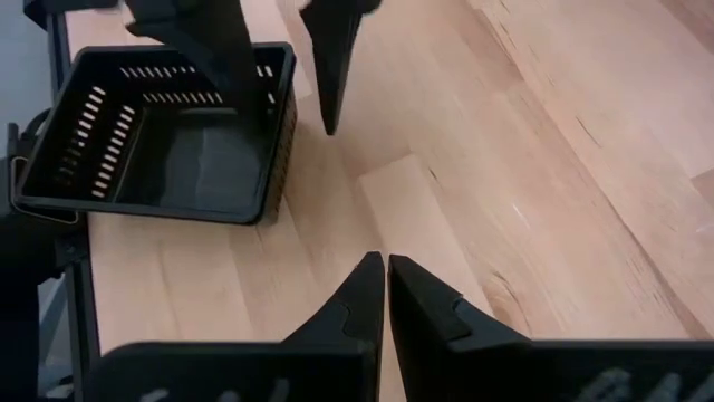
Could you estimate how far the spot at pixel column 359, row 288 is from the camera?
Close to 7.9 cm.

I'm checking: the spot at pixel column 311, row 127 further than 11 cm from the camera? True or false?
True.

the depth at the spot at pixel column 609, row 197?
Close to 20.9 cm.

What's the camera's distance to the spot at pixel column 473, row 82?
It's roughly 25.1 cm from the lens.

